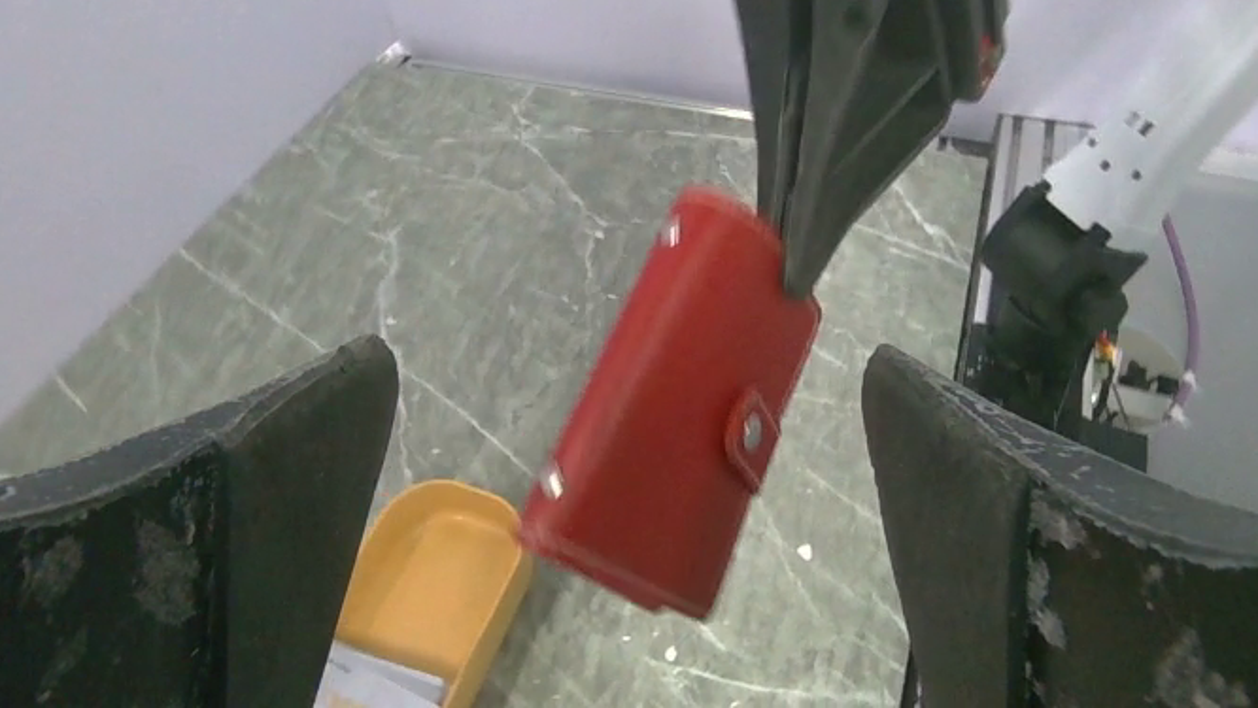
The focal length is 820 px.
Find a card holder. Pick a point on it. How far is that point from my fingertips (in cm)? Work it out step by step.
Where the fingertips would meet: pixel (625, 356), depth ≈ 14.9 cm
Card holder: pixel (682, 406), depth ≈ 21.3 cm
Forward = object depth − fingertip depth = 21.3 − 14.9 = 6.4 cm
Right of the fingertips ≈ 1.2 cm
Down from the fingertips ≈ 2.1 cm
Straight-line distance = √(forward² + right² + down²) = √(6.4² + 1.2² + 2.1²) = 6.8 cm
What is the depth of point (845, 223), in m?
0.249
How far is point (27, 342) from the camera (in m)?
0.663
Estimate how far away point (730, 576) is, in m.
0.523
